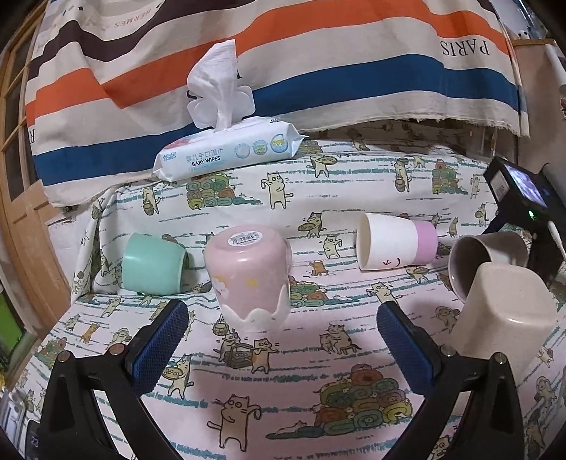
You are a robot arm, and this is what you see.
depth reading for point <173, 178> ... 290 mm
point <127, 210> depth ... 308 mm
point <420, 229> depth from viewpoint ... 264 mm
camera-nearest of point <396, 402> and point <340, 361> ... point <396, 402>
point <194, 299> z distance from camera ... 275 mm
